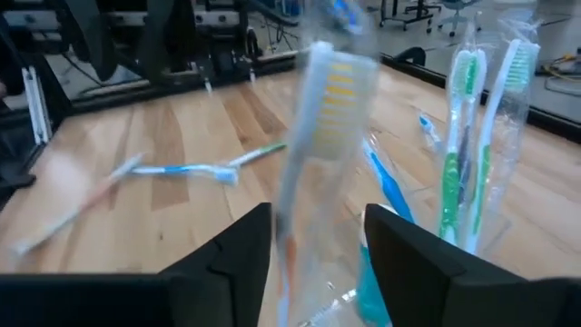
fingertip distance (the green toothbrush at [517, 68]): 6 in
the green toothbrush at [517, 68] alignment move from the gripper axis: 5 in to the right, 2 in up
